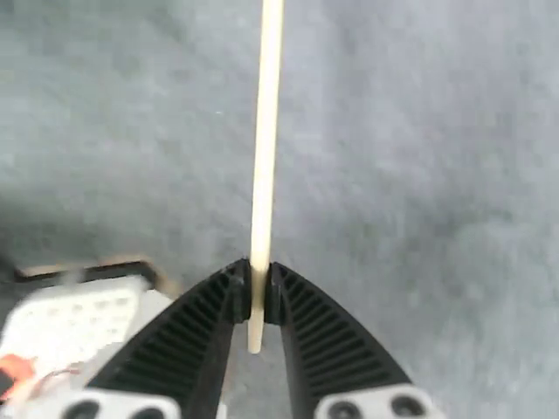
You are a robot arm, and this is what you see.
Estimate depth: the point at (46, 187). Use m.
0.192 m

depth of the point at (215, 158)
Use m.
0.197 m

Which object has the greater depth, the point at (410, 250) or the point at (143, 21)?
the point at (410, 250)

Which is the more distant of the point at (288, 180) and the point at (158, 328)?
the point at (288, 180)

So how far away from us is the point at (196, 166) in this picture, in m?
0.197 m

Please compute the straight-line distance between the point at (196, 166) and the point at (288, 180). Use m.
0.047 m

